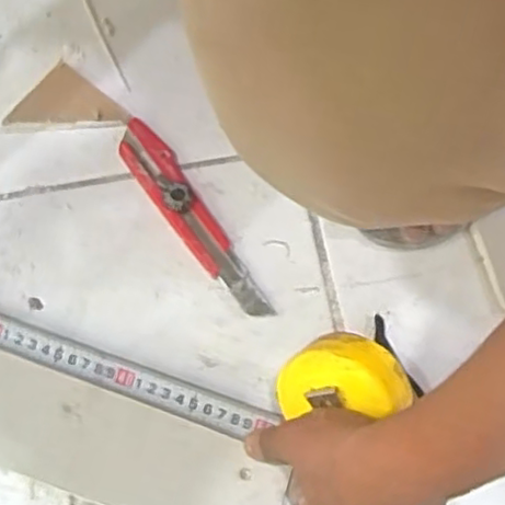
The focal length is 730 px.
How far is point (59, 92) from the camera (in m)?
0.556
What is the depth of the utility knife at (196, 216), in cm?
53.6
